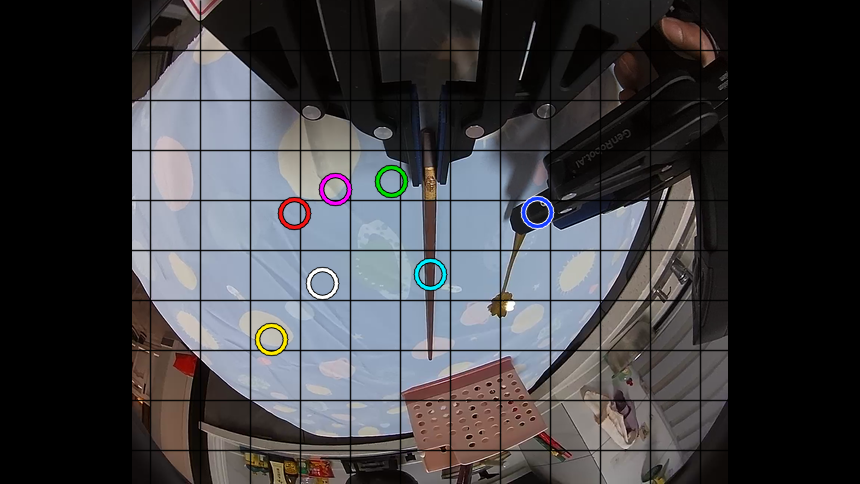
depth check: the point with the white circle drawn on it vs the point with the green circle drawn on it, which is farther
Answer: the point with the white circle drawn on it
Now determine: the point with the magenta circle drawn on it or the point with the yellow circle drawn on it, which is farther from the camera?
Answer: the point with the yellow circle drawn on it
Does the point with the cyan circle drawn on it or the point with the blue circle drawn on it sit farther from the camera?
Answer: the point with the cyan circle drawn on it
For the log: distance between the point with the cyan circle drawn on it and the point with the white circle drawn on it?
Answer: 0.078 meters
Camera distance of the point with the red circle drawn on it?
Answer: 0.115 meters
